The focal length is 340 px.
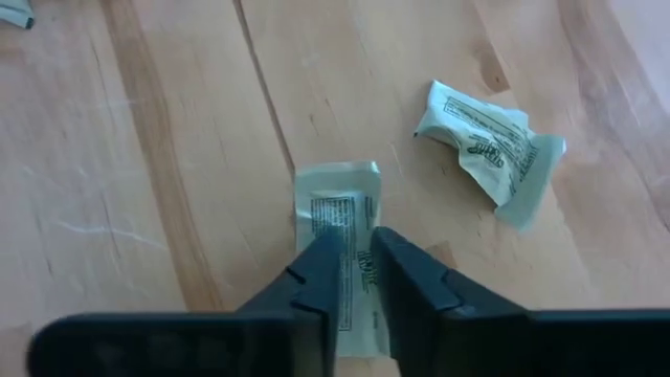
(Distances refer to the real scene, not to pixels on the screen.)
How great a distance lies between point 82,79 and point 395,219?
0.374 ft

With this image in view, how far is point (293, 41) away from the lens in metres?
0.121

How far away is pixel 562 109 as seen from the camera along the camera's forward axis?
0.126 meters

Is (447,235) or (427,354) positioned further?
(447,235)

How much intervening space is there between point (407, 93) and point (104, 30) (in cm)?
10.7

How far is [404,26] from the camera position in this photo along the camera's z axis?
12.5 centimetres

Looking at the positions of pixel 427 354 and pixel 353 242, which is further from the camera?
pixel 353 242

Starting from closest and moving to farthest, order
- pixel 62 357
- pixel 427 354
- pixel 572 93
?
pixel 62 357 → pixel 427 354 → pixel 572 93

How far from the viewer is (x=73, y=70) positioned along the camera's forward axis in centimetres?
11.2

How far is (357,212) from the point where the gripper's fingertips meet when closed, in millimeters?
11

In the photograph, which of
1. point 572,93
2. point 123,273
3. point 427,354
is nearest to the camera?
point 427,354

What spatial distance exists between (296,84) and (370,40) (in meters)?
0.032

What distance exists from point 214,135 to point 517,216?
0.342 ft

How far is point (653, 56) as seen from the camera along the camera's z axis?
0.133m

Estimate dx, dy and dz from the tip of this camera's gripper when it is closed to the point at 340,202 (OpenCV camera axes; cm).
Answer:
(-0.8, -1.4, 0.3)

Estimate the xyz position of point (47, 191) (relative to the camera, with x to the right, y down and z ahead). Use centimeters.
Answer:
(-9.0, 0.1, 10.6)

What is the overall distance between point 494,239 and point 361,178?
0.050 metres

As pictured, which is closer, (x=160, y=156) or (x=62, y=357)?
(x=62, y=357)

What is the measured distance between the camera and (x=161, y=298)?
104mm

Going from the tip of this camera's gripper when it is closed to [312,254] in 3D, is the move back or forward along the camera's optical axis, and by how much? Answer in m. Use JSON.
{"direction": "back", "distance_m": 0.025}

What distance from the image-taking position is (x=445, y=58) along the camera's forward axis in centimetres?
12.5

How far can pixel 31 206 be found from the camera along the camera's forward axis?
0.105m

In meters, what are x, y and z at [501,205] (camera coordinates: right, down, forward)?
(0.056, 0.006, 0.112)

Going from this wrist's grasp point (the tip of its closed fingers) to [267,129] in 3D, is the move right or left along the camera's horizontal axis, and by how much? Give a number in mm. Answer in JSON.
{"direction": "left", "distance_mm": 33}

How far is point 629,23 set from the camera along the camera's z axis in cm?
13.4

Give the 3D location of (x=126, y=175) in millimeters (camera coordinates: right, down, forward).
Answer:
(-66, -4, 109)

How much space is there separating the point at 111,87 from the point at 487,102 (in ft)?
0.427
